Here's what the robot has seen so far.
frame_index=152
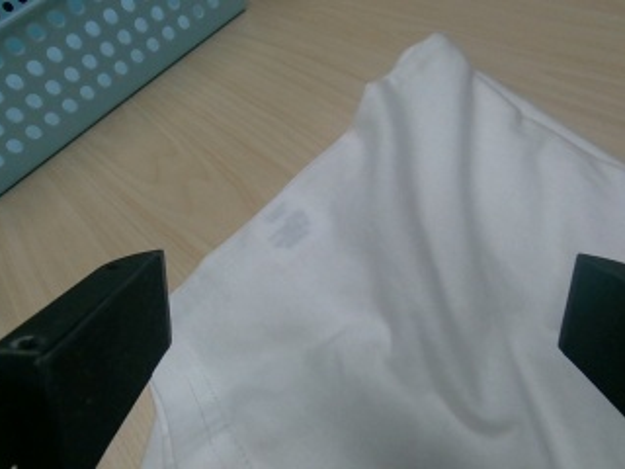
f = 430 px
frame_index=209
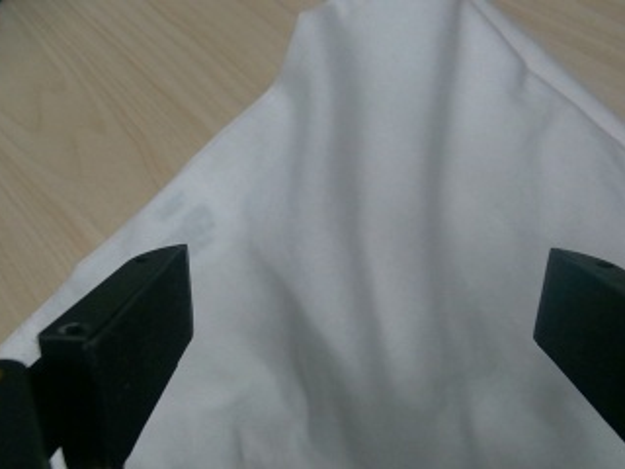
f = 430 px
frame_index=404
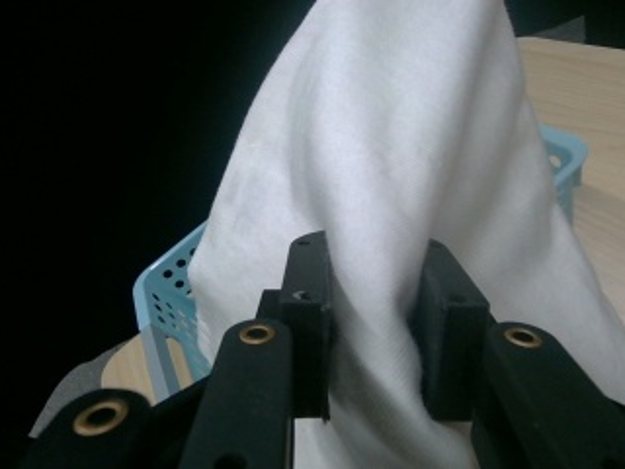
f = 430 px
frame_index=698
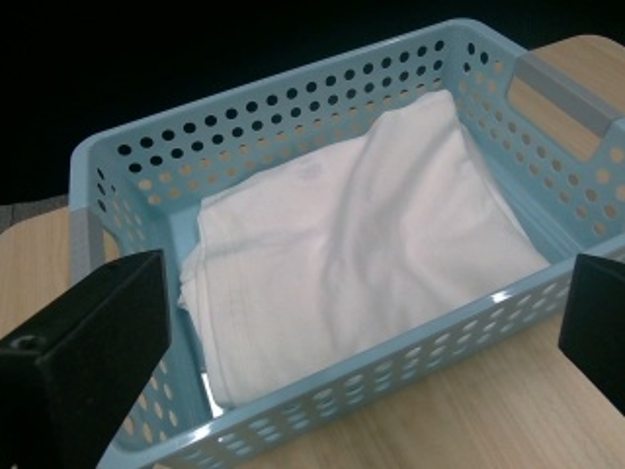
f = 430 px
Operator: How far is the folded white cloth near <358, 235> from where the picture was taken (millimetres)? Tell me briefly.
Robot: Looks like 263 millimetres.
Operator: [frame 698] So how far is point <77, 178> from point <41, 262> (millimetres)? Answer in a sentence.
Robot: It's about 115 millimetres.
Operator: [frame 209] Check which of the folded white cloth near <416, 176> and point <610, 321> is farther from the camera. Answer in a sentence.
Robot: The folded white cloth near <416, 176> is more distant.
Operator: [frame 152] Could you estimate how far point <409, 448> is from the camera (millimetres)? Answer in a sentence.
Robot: That's 134 millimetres.
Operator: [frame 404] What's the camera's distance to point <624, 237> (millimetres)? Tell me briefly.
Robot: 285 millimetres or so.
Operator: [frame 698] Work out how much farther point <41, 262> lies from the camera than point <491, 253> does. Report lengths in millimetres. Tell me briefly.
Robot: by 65 millimetres
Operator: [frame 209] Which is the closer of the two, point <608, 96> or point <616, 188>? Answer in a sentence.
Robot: Point <616, 188> is closer.
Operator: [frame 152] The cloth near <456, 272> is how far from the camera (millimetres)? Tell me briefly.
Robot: Depth: 156 millimetres.
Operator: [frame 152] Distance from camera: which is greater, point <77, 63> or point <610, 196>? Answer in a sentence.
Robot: Point <77, 63>, it's more distant.
